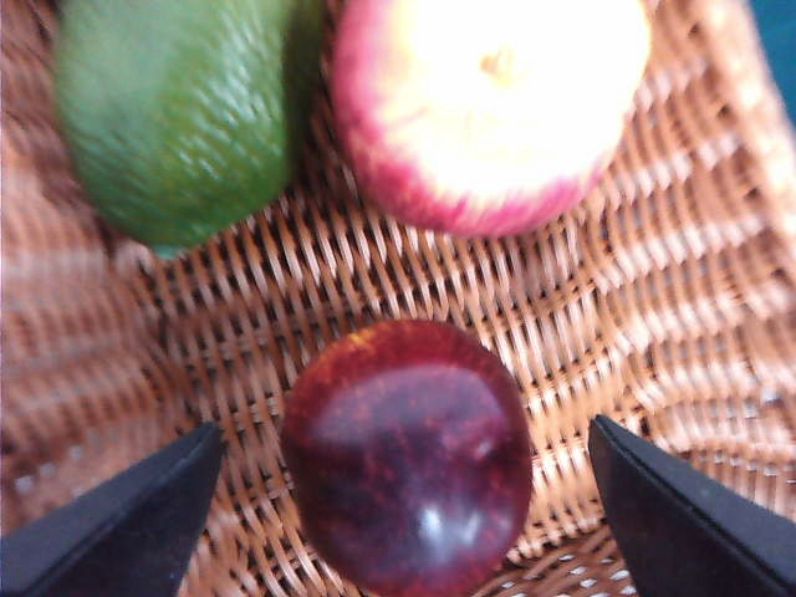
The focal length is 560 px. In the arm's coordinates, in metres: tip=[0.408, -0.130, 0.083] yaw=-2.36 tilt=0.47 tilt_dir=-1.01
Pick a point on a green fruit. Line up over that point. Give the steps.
Green fruit: at (175, 105)
Where the gripper would land: (411, 435)
Gap right in the image ≈ -0.049 m
Gap up in the image ≈ 0.068 m
Image right, in the arm's axes = (cos(yaw), sin(yaw)) = (cos(-2.36), sin(-2.36)) = (-0.710, -0.704)
Image up, in the arm's axes = (-sin(yaw), cos(yaw)) = (0.704, -0.710)
Move = gap right × image right + gap up × image up = -0.049 × (-0.710, -0.704) + 0.068 × (0.704, -0.710) = (0.083, -0.014) m
Goal = tip + move = (0.408, -0.130) + (0.083, -0.014) = (0.491, -0.144) m
Length of the move = √(0.083² + (-0.014)²) = 0.084 m
Lined up before moving (within 0.02 m)? 0.084 ≥ 0.02, so no
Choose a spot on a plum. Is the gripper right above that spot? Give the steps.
Plum: at (409, 462)
Where the gripper would land: (411, 435)
Gap right in the image ≈ -0.001 m
Gap up in the image ≈ -0.004 m
Image right, in the arm's axes = (cos(yaw), sin(yaw)) = (cos(-2.36), sin(-2.36)) = (-0.710, -0.704)
Image up, in the arm's axes = (-sin(yaw), cos(yaw)) = (0.704, -0.710)
Move = gap right × image right + gap up × image up = -0.001 × (-0.710, -0.704) + (-0.004) × (0.704, -0.710) = (-0.002, 0.004) m
Goal = tip + move = (0.408, -0.130) + (-0.002, 0.004) = (0.406, -0.126) m
Length of the move = √((-0.002)² + 0.004²) = 0.004 m
Lined up (within 0.02 m)? 0.004 < 0.02, so yes
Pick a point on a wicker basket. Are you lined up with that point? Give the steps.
Wicker basket: at (622, 286)
Where the gripper would land: (411, 435)
Gap right in the image ≈ 0.071 m
Gap up in the image ≈ 0.038 m
Image right, in the arm's axes = (cos(yaw), sin(yaw)) = (cos(-2.36), sin(-2.36)) = (-0.710, -0.704)
Image up, in the arm's axes = (-sin(yaw), cos(yaw)) = (0.704, -0.710)
Move = gap right × image right + gap up × image up = 0.071 × (-0.710, -0.704) + 0.038 × (0.704, -0.710) = (-0.024, -0.077) m
Goal = tip + move = (0.408, -0.130) + (-0.024, -0.077) = (0.384, -0.207) m
Length of the move = √((-0.024)² + (-0.077)²) = 0.081 m
Lined up (within 0.02 m)? 0.081 ≥ 0.02, so no
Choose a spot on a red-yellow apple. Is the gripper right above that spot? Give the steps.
Red-yellow apple: at (491, 101)
Where the gripper would land: (411, 435)
Gap right in the image ≈ 0.015 m
Gap up in the image ≈ 0.067 m
Image right, in the arm's axes = (cos(yaw), sin(yaw)) = (cos(-2.36), sin(-2.36)) = (-0.710, -0.704)
Image up, in the arm's axes = (-sin(yaw), cos(yaw)) = (0.704, -0.710)
Move = gap right × image right + gap up × image up = 0.015 × (-0.710, -0.704) + 0.067 × (0.704, -0.710) = (0.037, -0.058) m
Goal = tip + move = (0.408, -0.130) + (0.037, -0.058) = (0.445, -0.188) m
Length of the move = √(0.037² + (-0.058)²) = 0.069 m
Lined up (within 0.02 m)? 0.069 ≥ 0.02, so no
